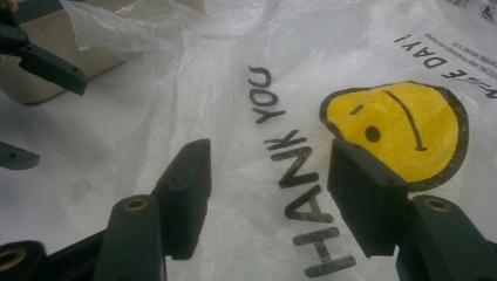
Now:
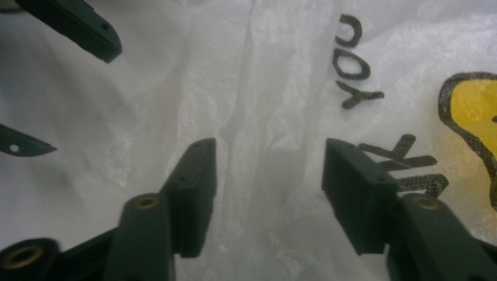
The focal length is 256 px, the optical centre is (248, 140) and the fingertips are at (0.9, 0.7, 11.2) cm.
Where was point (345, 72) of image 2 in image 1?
[259, 102]
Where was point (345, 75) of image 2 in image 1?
[259, 104]
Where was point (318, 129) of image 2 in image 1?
[239, 139]
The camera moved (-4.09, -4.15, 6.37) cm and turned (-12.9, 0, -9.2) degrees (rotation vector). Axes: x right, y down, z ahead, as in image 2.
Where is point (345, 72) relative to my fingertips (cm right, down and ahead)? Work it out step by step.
In image 1: (259, 102)
Lens distortion: small
With the camera's turn undone = (259, 102) rotated by (12.9, 0, 9.2) degrees = (271, 43)
Parallax in x = 271 - 345 = -74 px
Pixels from centre = 271 - 248 = 23 px
Depth = (focal length · move right - pixels from centre · move ahead) / parallax = (256 · (-4.09) - 23 · 6.37) / (-74) = (-1047.04 - 146.51) / (-74) = -1193.55 / (-74) = 16.1 cm
Right of the camera = (x - centre x) · depth / focal length = (345 - 248) · 16.1 / 256 = 6.1 cm
Down from the camera = (y - centre y) · depth / focal length = (72 - 140) · 16.1 / 256 = -4.3 cm
From the fingertips = (right, down, depth) - fingertips = (6.1, -4.3, 16.1) - (0.9, 0.7, 11.2) = (5.2, -5.0, 4.9) cm
Would closing now pinch that exact spot? no
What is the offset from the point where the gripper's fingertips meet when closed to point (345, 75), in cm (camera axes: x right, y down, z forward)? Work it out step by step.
In image 1: (259, 104)
Lens distortion: small
With the camera's turn undone = (259, 104) rotated by (12.9, 0, 9.2) degrees = (270, 45)
Parallax in x = 270 - 345 = -75 px
Pixels from centre = 270 - 248 = 22 px
Depth = (focal length · move right - pixels from centre · move ahead) / parallax = (256 · (-4.09) - 22 · 6.37) / (-75) = (-1047.04 - 140.14) / (-75) = -1187.18 / (-75) = 15.8 cm
Right of the camera = (x - centre x) · depth / focal length = (345 - 248) · 15.8 / 256 = 6.0 cm
Down from the camera = (y - centre y) · depth / focal length = (75 - 140) · 15.8 / 256 = -4.0 cm
From the fingertips = (right, down, depth) - fingertips = (6.0, -4.0, 15.8) - (0.9, 0.7, 11.2) = (5.1, -4.7, 4.6) cm
Would closing now pinch that exact spot? no
